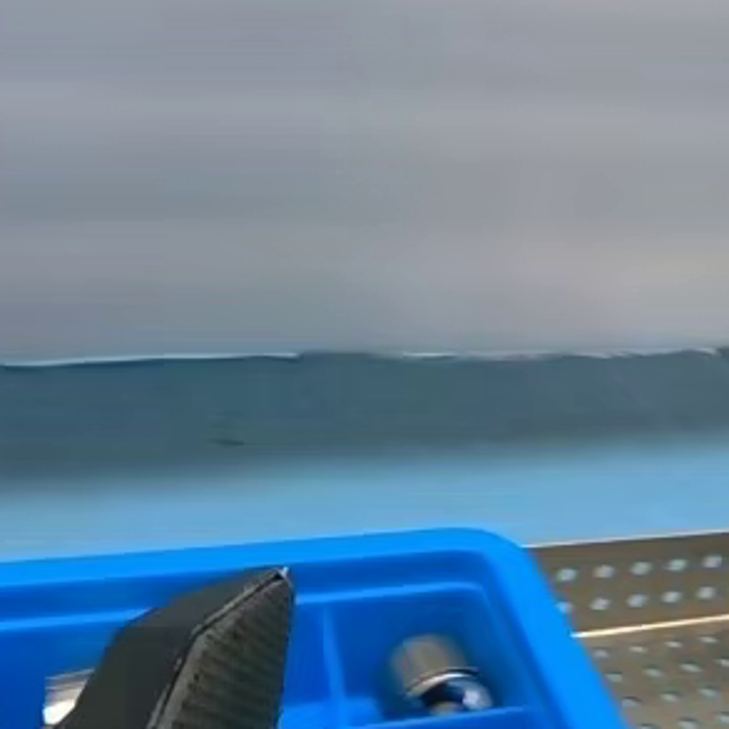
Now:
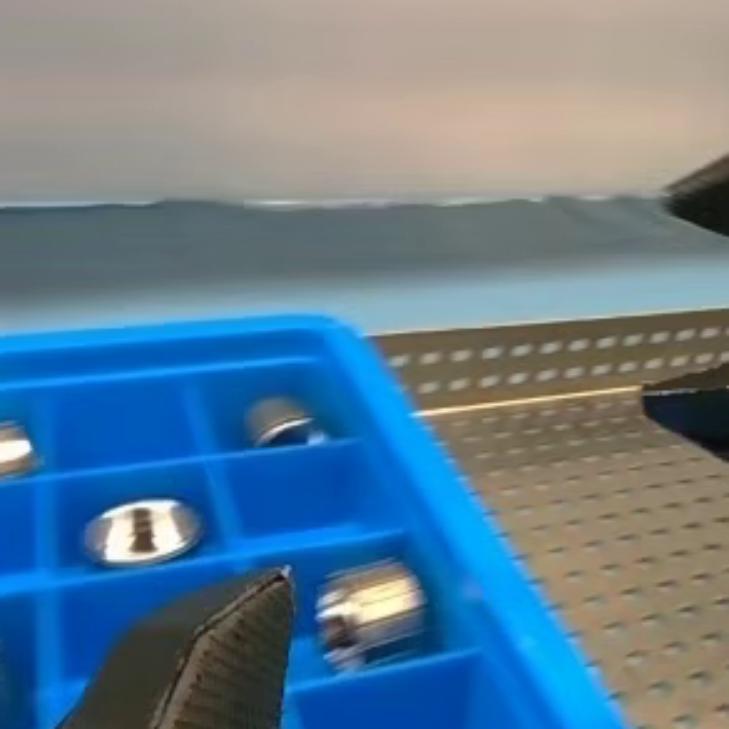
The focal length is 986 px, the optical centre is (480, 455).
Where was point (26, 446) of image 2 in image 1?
hidden
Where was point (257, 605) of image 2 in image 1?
on the gripper
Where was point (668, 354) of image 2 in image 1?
out of view
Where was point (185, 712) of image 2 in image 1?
on the gripper
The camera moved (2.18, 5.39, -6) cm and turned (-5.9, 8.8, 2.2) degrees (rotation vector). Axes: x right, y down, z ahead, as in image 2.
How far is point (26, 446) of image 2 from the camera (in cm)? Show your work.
Match in image 1: hidden, so can't triangulate
Depth ≈ 31.8 cm
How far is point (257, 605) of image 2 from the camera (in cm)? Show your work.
Match in image 1: it moves with the camera, so can't triangulate
Depth ≈ 9.3 cm
